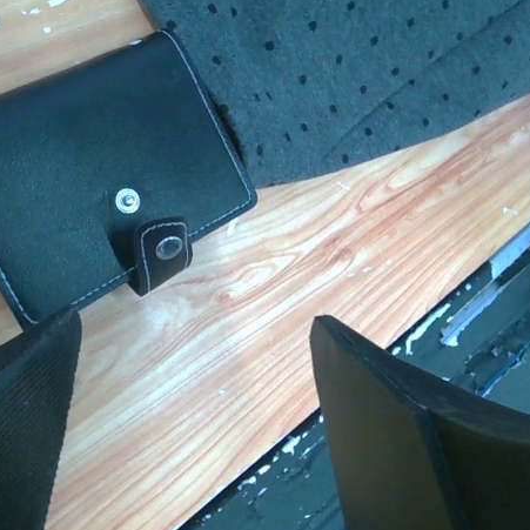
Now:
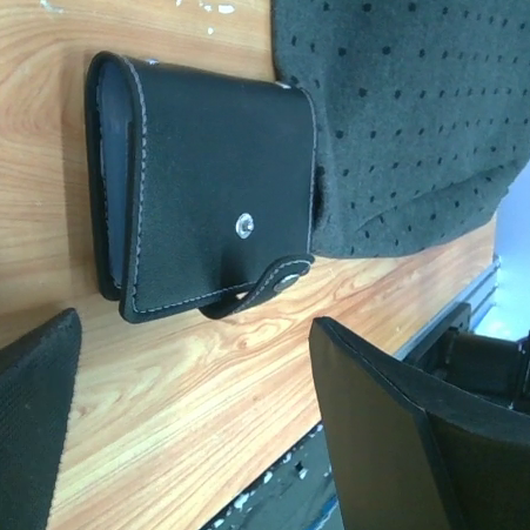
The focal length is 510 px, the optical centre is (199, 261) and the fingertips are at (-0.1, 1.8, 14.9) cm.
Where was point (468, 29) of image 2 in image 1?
out of view
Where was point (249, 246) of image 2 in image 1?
[142, 217]
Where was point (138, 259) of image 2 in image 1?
[7, 283]
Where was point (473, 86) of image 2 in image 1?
out of view
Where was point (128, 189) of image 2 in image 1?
out of view
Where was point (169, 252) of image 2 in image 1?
[41, 264]
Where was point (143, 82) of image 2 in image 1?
out of view
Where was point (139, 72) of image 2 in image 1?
out of view
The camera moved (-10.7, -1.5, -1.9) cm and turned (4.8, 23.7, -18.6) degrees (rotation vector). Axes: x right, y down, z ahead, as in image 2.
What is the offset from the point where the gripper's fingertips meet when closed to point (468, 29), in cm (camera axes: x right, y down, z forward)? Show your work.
Same point in image 1: out of view, so can't triangulate
Depth ≈ 27.3 cm
Right of the camera ≈ 14.6 cm
Down from the camera ≈ -12.6 cm
From the fingertips = (right, down, depth) − fingertips = (14.6, -12.6, 27.3) − (-0.1, 1.8, 14.9) = (14.7, -14.4, 12.4) cm
Between the fingers? no
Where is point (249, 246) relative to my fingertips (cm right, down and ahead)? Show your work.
Same point in image 1: (142, 217)
Lens distortion: small
Corrected for the turn = (142, 217) rotated by (-4.8, -23.7, 18.6) degrees = (-78, 201)
Shift in x = -78 − 249 = -327 px
Pixels from centre = -78 − 199 = -277 px
Depth = (focal length × move right − pixels from centre × move ahead) ÷ shift = (510 × (-10.7) − (-277) × (-1.9)) ÷ (-327) = (-5457 − 526.3) ÷ (-327) = -5983.3 ÷ (-327) = 18.3 cm
Right of the camera = (x − centre x) × depth ÷ focal length = (249 − 199) × 18.3 ÷ 510 = 1.8 cm
Down from the camera = (y − centre y) × depth ÷ focal length = (246 − 261) × 18.3 ÷ 510 = -0.5 cm
From the fingertips = (right, down, depth) − fingertips = (1.8, -0.5, 18.3) − (-0.1, 1.8, 14.9) = (1.9, -2.3, 3.4) cm
Between the fingers? no
